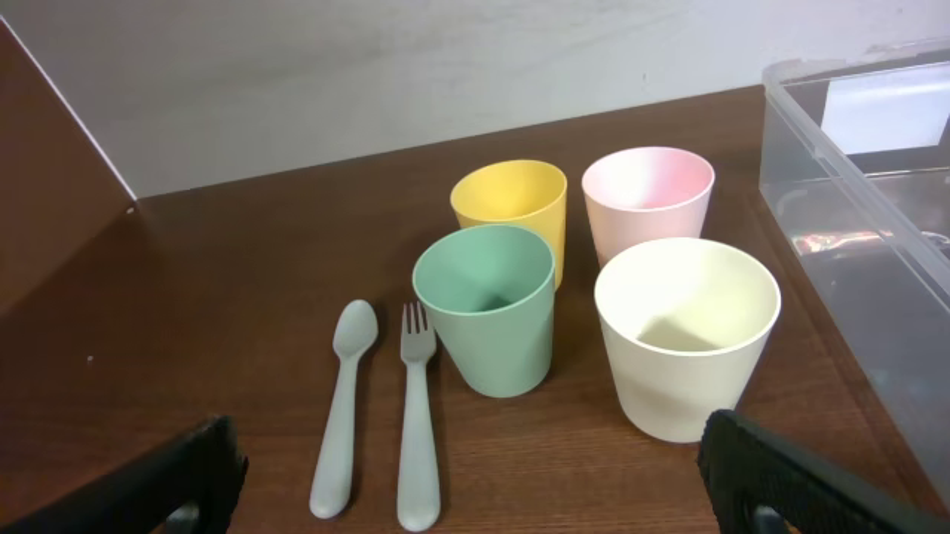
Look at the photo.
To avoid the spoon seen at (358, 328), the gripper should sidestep right.
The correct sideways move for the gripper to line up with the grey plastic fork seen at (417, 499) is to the left.
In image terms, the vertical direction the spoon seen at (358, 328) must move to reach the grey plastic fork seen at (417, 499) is down.
